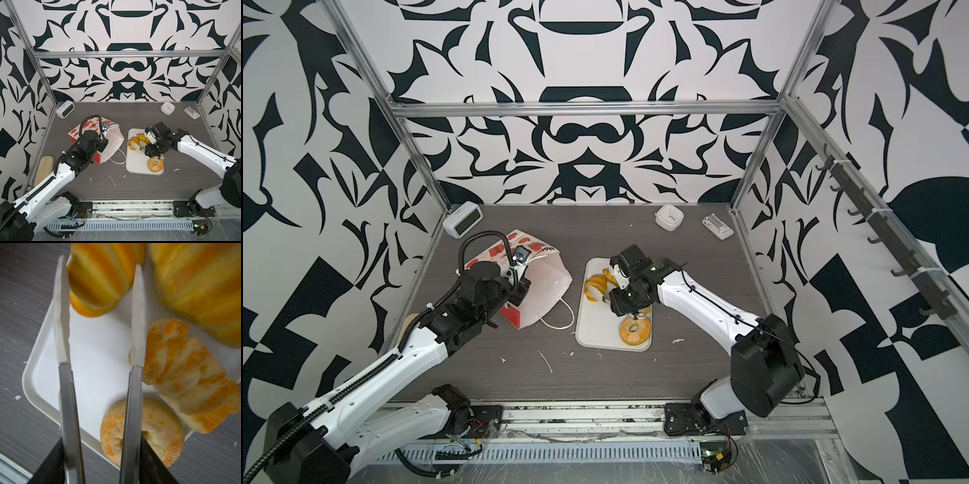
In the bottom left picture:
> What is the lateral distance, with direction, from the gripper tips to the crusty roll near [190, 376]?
7.6 cm right.
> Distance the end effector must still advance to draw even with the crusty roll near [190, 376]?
3.6 cm forward.
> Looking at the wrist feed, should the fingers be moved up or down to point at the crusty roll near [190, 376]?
Nudge it up.
